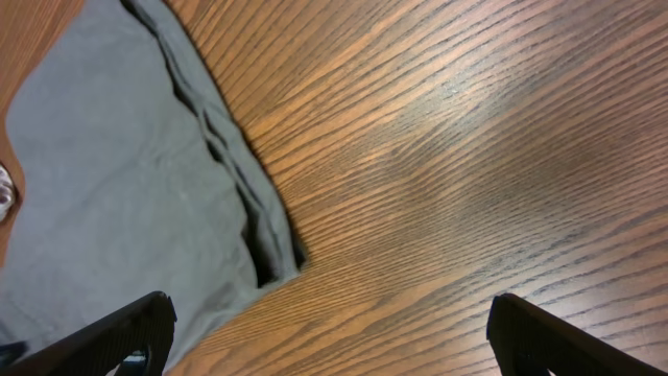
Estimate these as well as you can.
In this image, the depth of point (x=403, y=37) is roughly 0.207 m.
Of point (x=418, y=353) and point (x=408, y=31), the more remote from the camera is point (x=418, y=353).
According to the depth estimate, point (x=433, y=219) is 0.225 m from the camera.
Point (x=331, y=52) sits 0.228 m from the camera.
